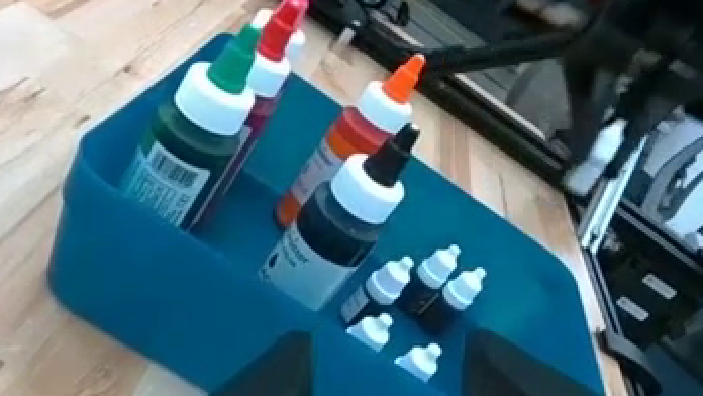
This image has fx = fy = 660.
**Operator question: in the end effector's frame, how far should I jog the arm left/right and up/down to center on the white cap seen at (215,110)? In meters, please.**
0.06 meters to the left; 0.02 meters up.

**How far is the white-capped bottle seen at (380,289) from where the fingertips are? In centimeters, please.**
Roughly 23 centimeters.

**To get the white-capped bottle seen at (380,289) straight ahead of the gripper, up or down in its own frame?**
Down.

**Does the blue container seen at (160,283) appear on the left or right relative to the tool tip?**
Left.

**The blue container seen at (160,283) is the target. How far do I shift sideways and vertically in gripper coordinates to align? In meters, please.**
0.08 meters to the left; 0.04 meters down.

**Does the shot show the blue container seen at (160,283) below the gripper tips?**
No.

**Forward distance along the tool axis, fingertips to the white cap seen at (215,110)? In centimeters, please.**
Roughly 15 centimeters.

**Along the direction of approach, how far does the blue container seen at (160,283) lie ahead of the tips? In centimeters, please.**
Roughly 13 centimeters.

